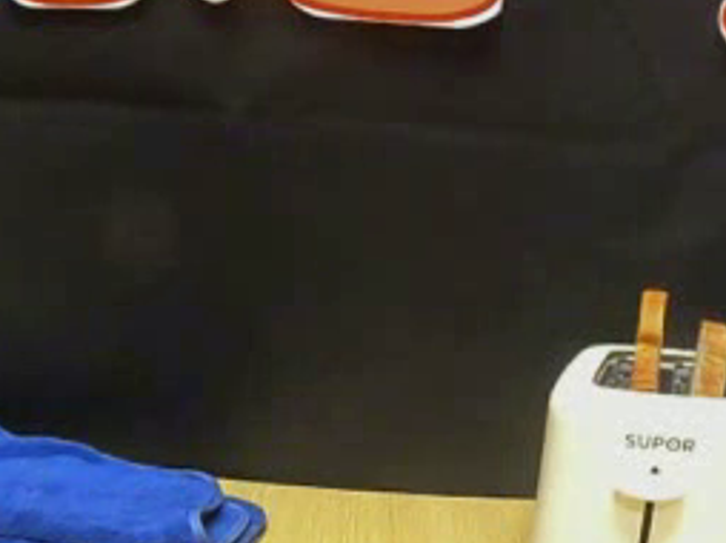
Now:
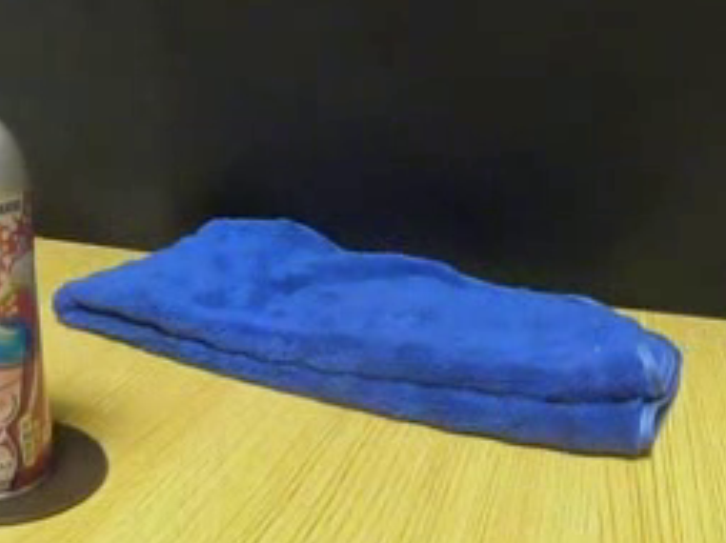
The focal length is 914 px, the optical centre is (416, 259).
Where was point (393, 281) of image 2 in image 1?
[38, 460]
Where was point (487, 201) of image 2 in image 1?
[113, 390]
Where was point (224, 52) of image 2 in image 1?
out of view
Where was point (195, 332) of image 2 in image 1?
out of view
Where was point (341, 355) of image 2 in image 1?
out of view
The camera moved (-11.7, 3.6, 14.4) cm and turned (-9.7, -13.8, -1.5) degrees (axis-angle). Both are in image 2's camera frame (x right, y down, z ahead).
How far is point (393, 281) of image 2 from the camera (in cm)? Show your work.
Match in image 1: (38, 460)
Lens distortion: too large to triangulate
Estimated depth ≈ 57.5 cm
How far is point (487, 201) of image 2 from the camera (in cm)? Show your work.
Match in image 1: (113, 390)
Lens distortion: too large to triangulate
Estimated depth ≈ 61.1 cm
